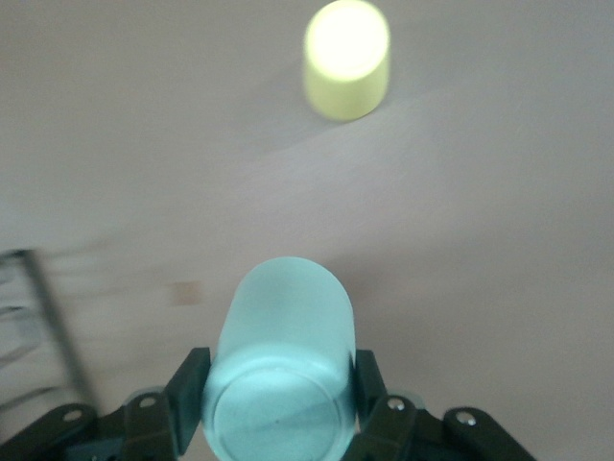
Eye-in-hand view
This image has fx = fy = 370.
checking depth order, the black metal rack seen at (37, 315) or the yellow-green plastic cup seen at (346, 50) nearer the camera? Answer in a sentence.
The nearer to the camera, of the black metal rack seen at (37, 315) and the yellow-green plastic cup seen at (346, 50), is the yellow-green plastic cup.
